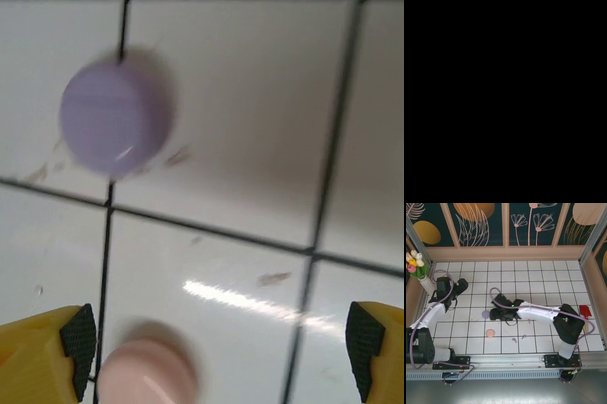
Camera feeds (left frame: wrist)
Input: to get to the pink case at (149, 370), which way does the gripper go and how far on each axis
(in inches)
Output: Roughly 1.2 inches to the left, 3.1 inches down and 1.7 inches forward.
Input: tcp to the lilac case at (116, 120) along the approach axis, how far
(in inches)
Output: It's 3.3 inches.
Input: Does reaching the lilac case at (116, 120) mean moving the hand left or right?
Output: From what I can see, left.
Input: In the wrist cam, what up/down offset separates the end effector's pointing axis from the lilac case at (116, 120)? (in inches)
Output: 1.2 inches up.
